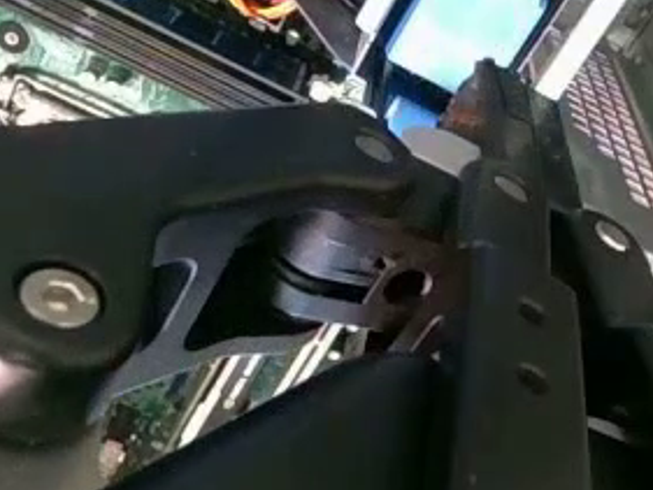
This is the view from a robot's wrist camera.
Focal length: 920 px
The actual distance between point (310, 3) and point (319, 275) is close to 6.2 inches.
The actual distance between point (75, 488) and point (201, 342) is close to 1.4 inches.
The actual distance between point (431, 207) and point (447, 147) is close to 0.6 inches.
Point (310, 3) lies at roughly 10.0 inches from the camera.
The scene depth at point (75, 488) is 2.9 inches.
Point (633, 268) is at a depth of 4.7 inches.
